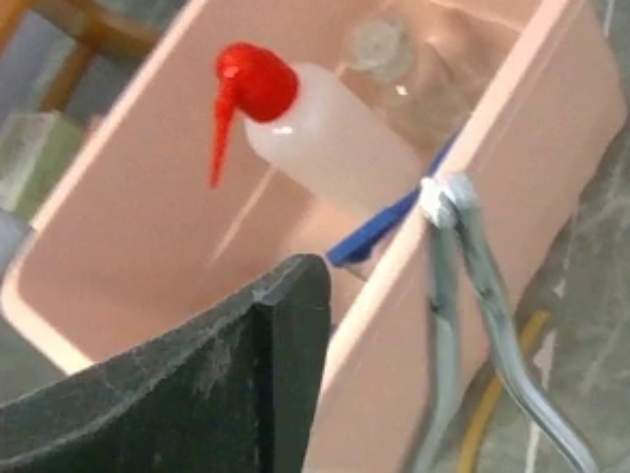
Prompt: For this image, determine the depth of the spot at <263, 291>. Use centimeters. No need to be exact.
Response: Roughly 13 cm

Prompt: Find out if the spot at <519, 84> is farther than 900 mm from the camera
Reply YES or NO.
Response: NO

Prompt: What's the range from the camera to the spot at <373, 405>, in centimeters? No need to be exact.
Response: Roughly 42 cm

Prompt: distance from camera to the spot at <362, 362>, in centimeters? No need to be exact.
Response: Roughly 39 cm

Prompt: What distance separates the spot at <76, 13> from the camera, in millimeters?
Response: Roughly 715 mm

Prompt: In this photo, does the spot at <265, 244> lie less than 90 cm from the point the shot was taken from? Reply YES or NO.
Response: YES

